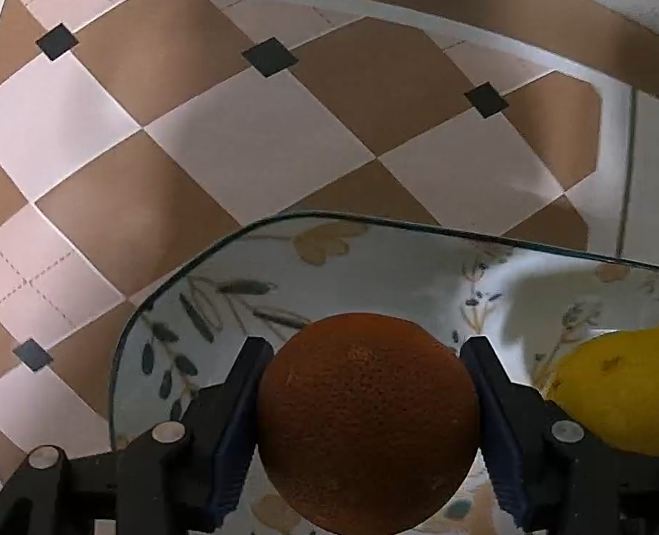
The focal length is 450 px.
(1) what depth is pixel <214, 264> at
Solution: Around 12.6 cm.
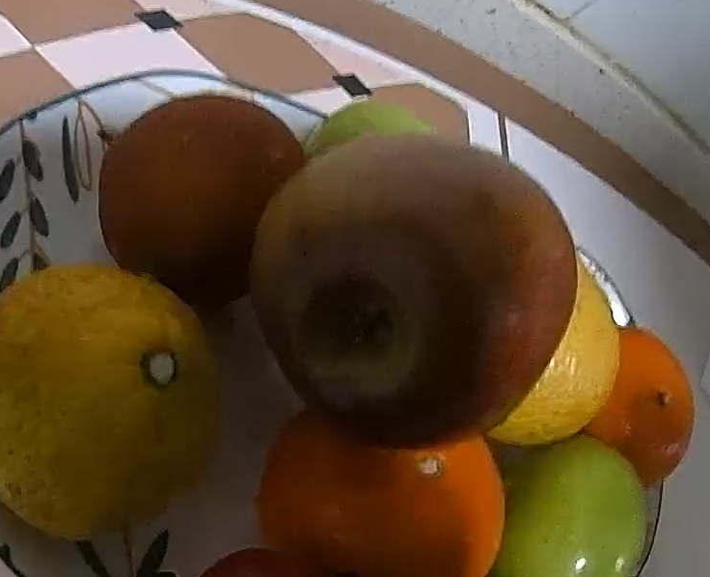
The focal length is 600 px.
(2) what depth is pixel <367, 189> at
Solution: Around 9.9 cm.
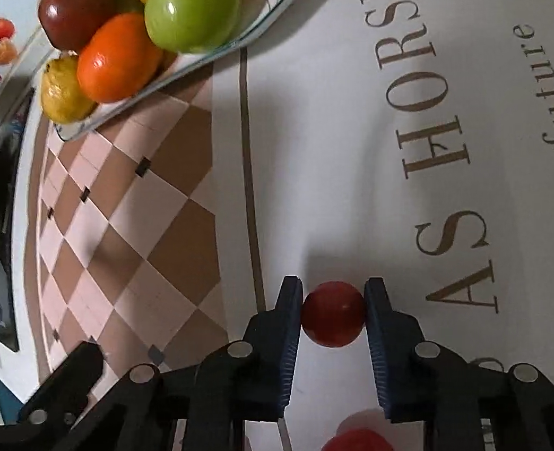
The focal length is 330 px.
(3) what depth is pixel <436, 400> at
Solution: Around 5.9 cm.
